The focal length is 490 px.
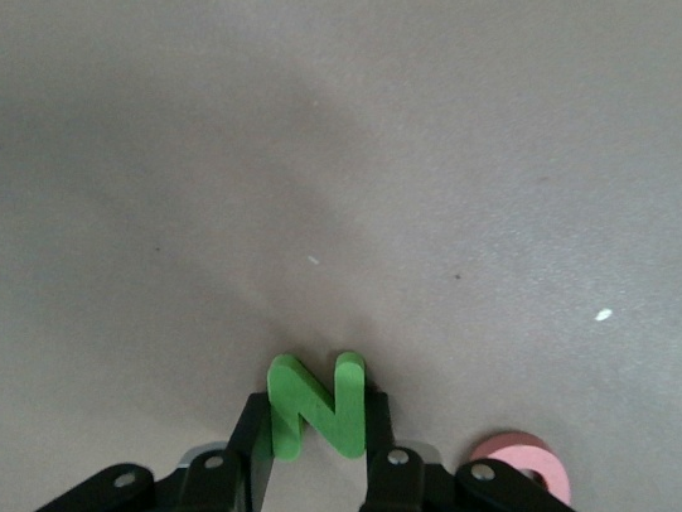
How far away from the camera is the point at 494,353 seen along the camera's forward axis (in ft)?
0.51

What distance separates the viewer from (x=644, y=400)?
0.16 m

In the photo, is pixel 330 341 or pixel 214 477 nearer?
pixel 214 477

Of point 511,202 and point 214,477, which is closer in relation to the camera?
point 214,477

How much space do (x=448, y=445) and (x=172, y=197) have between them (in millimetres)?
120

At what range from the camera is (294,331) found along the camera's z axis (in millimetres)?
158

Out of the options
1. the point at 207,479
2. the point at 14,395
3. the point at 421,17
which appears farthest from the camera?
the point at 14,395

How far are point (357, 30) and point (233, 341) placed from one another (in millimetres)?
104

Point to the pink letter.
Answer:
(521, 464)

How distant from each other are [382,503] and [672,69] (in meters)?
0.15

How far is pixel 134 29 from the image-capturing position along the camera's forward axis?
0.15 meters

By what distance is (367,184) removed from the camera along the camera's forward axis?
15.1 centimetres

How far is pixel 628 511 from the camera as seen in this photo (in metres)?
0.16

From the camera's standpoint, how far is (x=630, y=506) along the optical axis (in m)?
0.16

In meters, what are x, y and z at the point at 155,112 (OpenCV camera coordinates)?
(-0.058, -0.044, 0.151)

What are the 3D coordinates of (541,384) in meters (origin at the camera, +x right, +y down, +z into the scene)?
(0.065, 0.041, 0.157)

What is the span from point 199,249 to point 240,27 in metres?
0.07

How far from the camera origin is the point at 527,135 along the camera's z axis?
0.483ft
